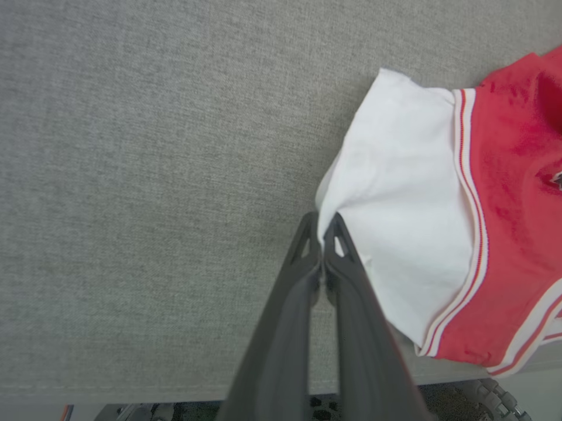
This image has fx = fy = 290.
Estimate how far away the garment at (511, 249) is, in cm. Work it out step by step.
Real size ≈ 18.6 cm
Edges: (481, 84), (531, 354)
Apparent size = √((531 - 481)² + (354 - 84)²) = 275 px
Depth = focal length × real size / apparent size = 290 × 18.6 / 275 = 19.6 cm
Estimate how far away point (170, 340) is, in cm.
13.2
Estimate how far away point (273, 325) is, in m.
0.063
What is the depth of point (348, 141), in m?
0.130
